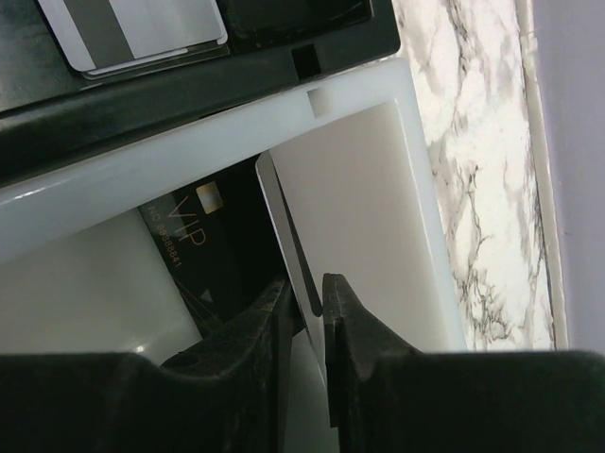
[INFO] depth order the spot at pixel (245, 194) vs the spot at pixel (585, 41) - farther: spot at pixel (585, 41)
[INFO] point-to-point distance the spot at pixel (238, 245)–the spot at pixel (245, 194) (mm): 21
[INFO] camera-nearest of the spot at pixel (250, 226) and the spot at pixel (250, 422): spot at pixel (250, 422)
